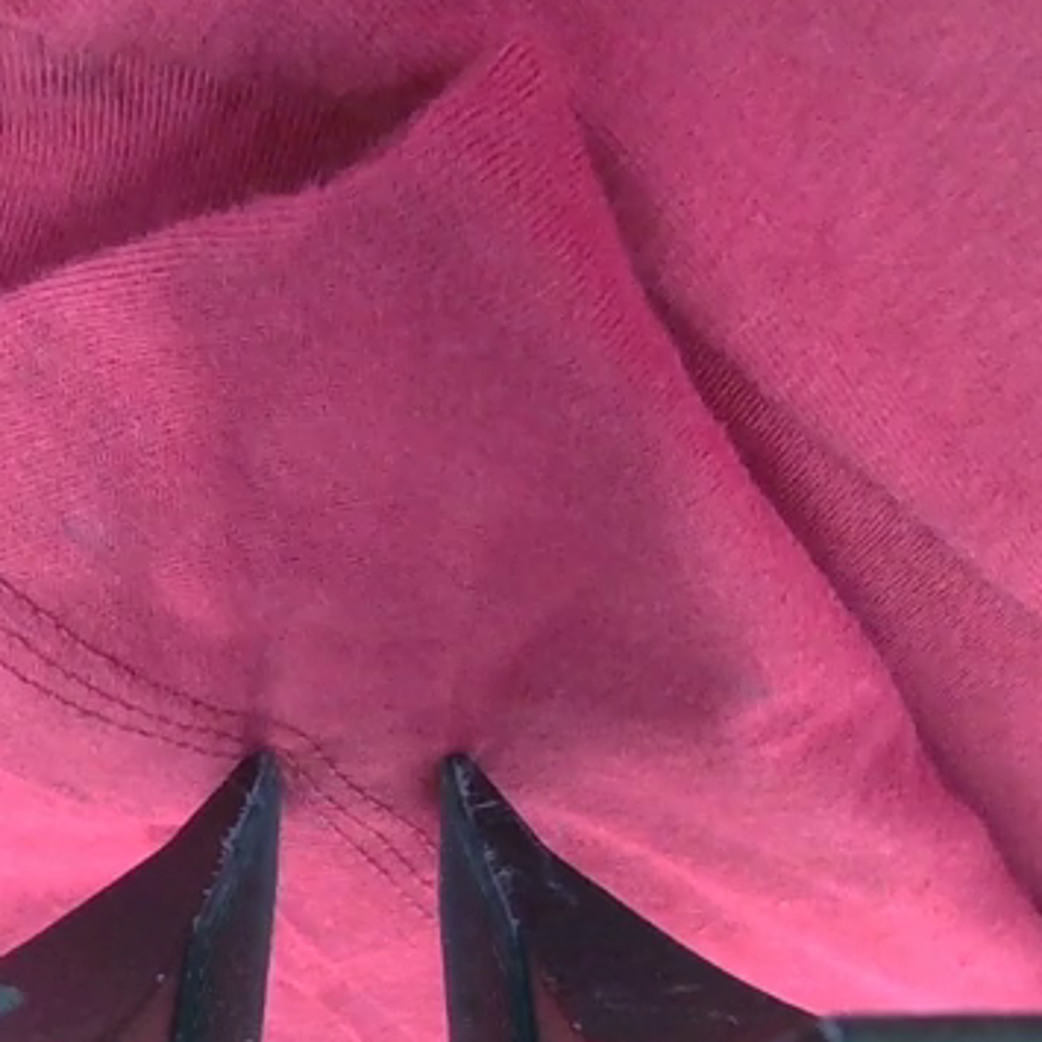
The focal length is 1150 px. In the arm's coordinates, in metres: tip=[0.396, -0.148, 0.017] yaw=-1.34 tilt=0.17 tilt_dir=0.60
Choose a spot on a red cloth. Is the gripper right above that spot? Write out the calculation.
Red cloth: pixel (682, 368)
Spot straight below the gripper: (357, 782)
Gap right in the picture: about 0.030 m
Gap up in the picture: about 0.062 m
Picture right, in the arm's axes = (cos(yaw), sin(yaw)) = (cos(-1.34), sin(-1.34)) = (0.229, -0.973)
Picture up, in the arm's axes = (-sin(yaw), cos(yaw)) = (0.973, 0.229)
Move = gap right * picture right + gap up * picture up = 0.030 * (0.229, -0.973) + 0.062 * (0.973, 0.229) = (0.067, -0.015) m
Goal = tip + move = (0.396, -0.148) + (0.067, -0.015) = (0.463, -0.163) m
Length of the move = sqrt(0.067^2 + (-0.015)^2) = 0.069 m
Lined up (within 0.02 m)? 0.069 >= 0.02, so no
